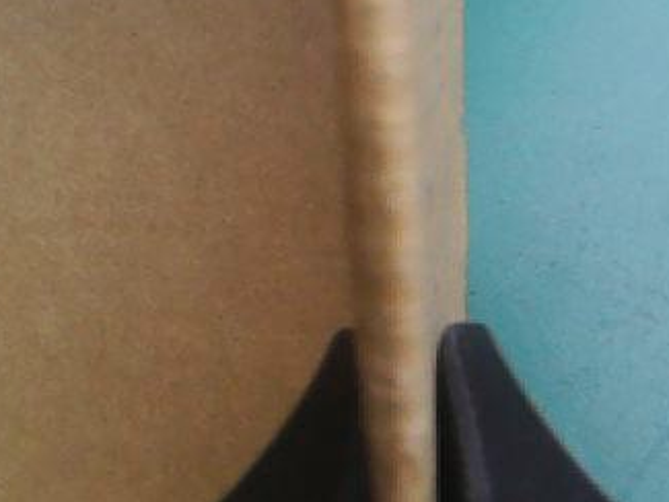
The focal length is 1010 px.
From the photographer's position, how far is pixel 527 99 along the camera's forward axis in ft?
1.39

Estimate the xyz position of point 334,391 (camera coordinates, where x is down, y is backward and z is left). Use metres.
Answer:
(0.014, -0.103, 0.000)

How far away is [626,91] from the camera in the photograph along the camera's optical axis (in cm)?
41.5

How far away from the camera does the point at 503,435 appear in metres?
0.09

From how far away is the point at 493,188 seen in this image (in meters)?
0.42

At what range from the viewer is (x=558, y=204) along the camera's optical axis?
1.341 ft

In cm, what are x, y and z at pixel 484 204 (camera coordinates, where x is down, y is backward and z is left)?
(-1.9, -41.5, -6.2)

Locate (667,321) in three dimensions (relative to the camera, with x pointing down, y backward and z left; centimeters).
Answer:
(2.7, -39.0, -12.8)

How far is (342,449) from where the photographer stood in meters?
0.09

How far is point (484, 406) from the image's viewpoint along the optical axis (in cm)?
9.9

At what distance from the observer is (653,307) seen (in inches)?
15.43

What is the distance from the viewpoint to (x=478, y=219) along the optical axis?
1.358ft
